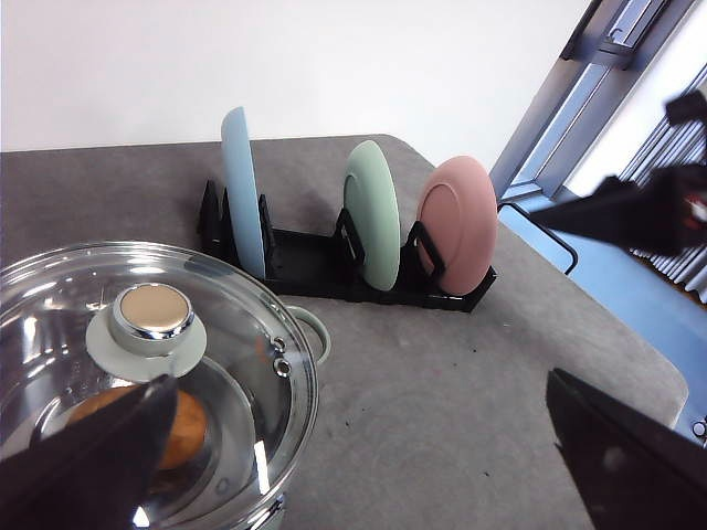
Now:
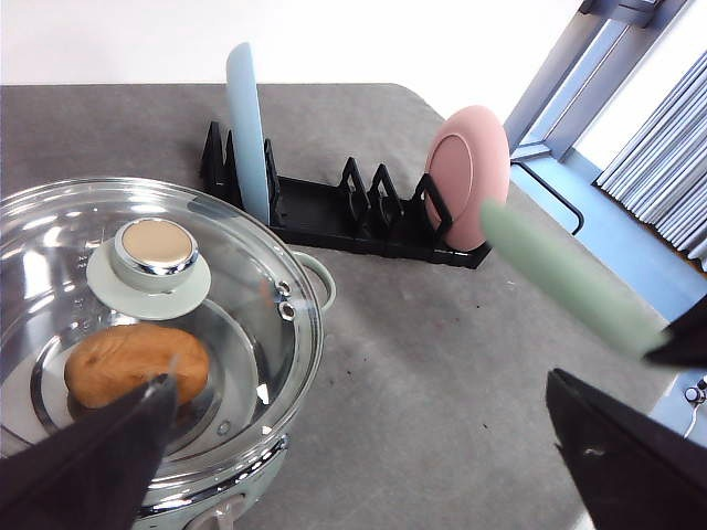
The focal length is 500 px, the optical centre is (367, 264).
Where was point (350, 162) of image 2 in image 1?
[343, 213]
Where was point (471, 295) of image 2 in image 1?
[467, 339]
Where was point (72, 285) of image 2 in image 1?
[71, 347]
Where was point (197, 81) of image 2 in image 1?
[194, 140]
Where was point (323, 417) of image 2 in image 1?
[322, 472]
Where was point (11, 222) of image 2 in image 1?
[12, 290]
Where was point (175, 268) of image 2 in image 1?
[171, 332]
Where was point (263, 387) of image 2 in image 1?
[260, 443]
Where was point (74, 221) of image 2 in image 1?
[74, 285]
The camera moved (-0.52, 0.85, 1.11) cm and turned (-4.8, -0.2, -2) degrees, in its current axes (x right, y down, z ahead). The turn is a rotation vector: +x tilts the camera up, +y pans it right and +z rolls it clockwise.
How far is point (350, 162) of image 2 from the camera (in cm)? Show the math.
In image 1: (343, 213)
Lens distortion: small
Corrected for the turn = (343, 213) rotated by (4.8, 0.2, 2) degrees = (347, 169)
Parallax in y = 169 - 162 = 7 px, too small to triangulate
Estimated depth ≈ 69.6 cm
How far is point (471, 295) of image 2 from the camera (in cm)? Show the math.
In image 1: (467, 339)
Lens distortion: small
Corrected for the turn = (467, 339) rotated by (4.8, 0.2, 2) degrees = (466, 300)
Parallax in x = 466 - 471 = -5 px, too small to triangulate
Estimated depth ≈ 71.8 cm
